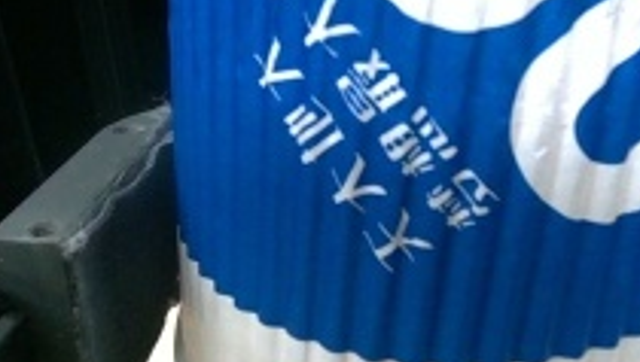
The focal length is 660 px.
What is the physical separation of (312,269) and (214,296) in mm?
15

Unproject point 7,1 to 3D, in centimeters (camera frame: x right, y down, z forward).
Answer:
(-56.3, -32.8, 122.1)

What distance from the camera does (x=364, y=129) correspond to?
2.27 inches

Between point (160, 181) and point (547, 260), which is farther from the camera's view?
point (160, 181)

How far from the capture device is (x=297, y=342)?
68 millimetres

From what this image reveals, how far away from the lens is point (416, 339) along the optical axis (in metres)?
0.06

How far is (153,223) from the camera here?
8.5cm

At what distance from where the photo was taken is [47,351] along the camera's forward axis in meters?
0.07

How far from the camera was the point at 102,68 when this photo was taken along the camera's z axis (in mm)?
1378

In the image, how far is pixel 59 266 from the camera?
6.9 centimetres

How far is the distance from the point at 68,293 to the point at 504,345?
1.71 inches

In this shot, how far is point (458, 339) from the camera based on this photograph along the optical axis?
63mm

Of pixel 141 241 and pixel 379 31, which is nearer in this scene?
pixel 379 31

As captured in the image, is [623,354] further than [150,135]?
No

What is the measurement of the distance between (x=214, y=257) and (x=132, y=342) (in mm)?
18

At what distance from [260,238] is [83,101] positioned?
1459mm

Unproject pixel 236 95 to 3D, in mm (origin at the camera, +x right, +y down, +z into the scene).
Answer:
(-8, -8, 62)

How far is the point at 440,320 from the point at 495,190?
0.045ft

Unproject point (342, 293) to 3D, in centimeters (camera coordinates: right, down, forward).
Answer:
(0.2, 1.0, 6.3)

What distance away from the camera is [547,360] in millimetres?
64
